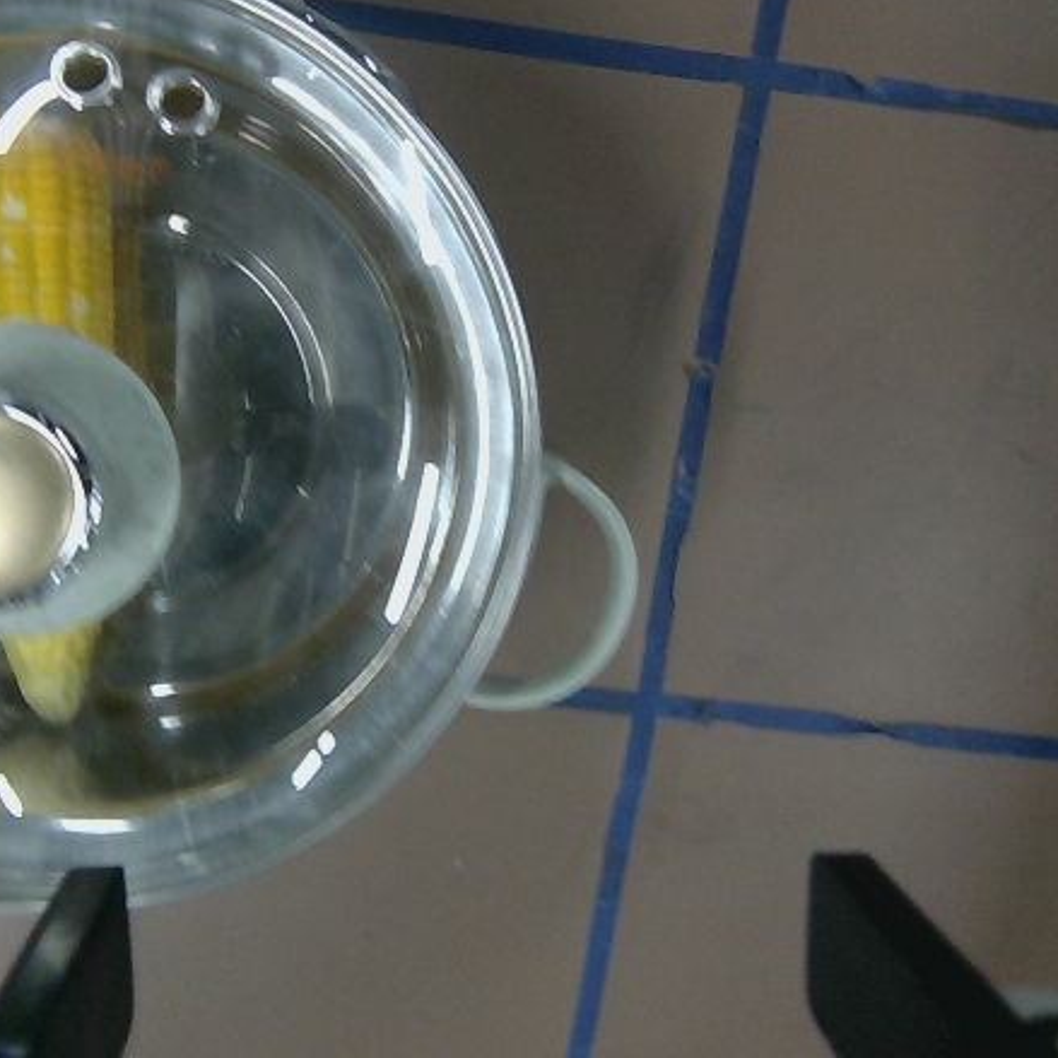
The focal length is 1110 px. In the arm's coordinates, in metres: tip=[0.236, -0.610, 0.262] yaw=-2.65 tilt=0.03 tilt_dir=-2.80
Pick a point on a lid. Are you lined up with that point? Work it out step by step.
Lid: pixel (71, 425)
Going straight down, the gripper lands at: (410, 647)
Offset right in the image ≈ -0.072 m
Offset up in the image ≈ 0.065 m
Image right, in the arm's axes = (cos(yaw), sin(yaw)) = (cos(-2.65), sin(-2.65)) = (-0.882, -0.472)
Image up, in the arm's axes = (-sin(yaw), cos(yaw)) = (0.472, -0.882)
Move = offset right × image right + offset up × image up = -0.072 × (-0.882, -0.472) + 0.065 × (0.472, -0.882) = (0.094, -0.023) m
Goal = tip + move = (0.236, -0.610) + (0.094, -0.023) = (0.330, -0.633) m
Length of the move = √(0.094² + (-0.023)²) = 0.097 m
Lined up (within 0.02 m)? 0.097 ≥ 0.02, so no
